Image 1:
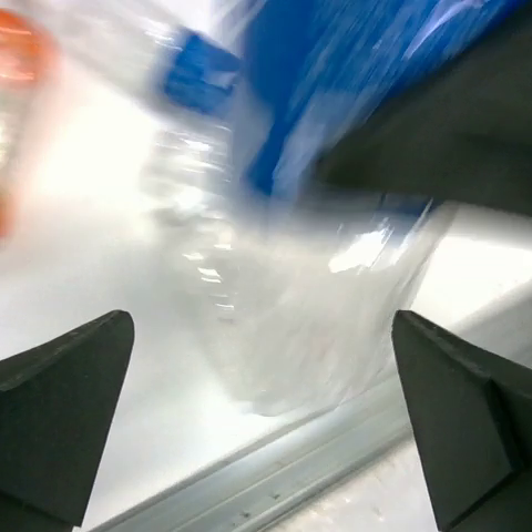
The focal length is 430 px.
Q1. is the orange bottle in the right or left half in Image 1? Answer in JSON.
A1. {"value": "left"}

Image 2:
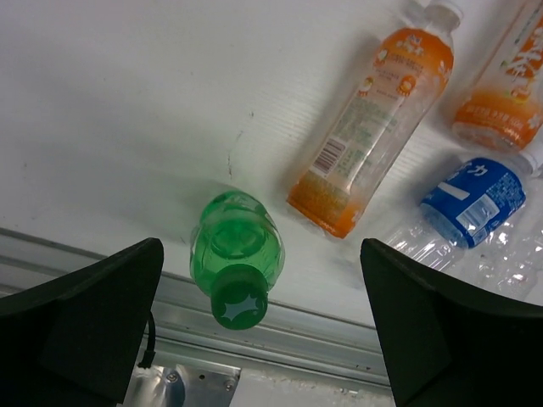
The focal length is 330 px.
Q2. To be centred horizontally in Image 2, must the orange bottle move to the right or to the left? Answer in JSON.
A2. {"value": "left"}

